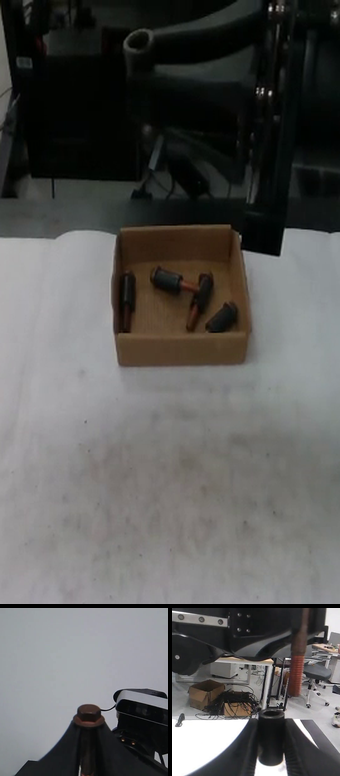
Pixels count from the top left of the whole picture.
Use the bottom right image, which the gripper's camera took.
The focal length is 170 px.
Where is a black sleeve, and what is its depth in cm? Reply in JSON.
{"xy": [270, 741], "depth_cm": 10.6}
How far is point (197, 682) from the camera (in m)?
2.86
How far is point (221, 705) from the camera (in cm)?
201.6
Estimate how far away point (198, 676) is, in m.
3.05
